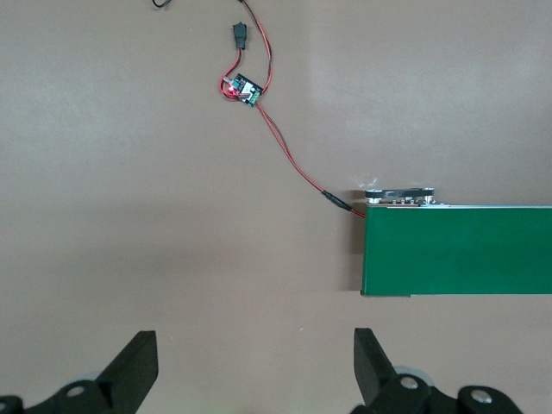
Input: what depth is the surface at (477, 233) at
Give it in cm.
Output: 53.7
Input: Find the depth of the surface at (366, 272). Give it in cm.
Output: 55.2
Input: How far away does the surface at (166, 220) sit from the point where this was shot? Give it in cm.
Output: 60.1
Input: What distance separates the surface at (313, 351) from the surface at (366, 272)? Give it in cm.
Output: 21.5
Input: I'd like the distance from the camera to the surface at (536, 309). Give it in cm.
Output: 63.8
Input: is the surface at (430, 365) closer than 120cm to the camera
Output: Yes.
